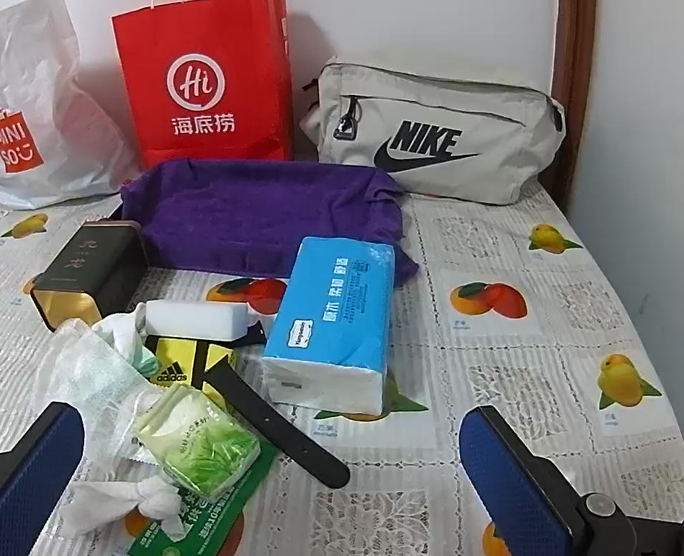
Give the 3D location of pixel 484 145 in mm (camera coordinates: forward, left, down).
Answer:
(562, -197, -176)

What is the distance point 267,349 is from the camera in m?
0.314

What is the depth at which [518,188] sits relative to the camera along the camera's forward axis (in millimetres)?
597

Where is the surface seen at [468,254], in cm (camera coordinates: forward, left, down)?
(50.5, -14.9, -2.7)

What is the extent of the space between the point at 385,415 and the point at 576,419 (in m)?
0.167

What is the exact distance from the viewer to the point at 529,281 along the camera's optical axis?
46.9 centimetres

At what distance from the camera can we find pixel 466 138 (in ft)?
1.842

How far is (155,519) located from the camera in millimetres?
248

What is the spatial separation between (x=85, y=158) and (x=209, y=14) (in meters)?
0.273

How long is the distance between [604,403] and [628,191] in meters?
0.410

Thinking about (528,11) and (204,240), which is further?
(528,11)

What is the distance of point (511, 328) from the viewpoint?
0.409 meters

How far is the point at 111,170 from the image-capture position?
0.594m

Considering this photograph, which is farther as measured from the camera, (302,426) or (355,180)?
(355,180)

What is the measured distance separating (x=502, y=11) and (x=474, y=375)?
0.611 metres

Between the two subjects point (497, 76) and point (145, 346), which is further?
point (497, 76)

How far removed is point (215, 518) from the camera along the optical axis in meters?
0.253
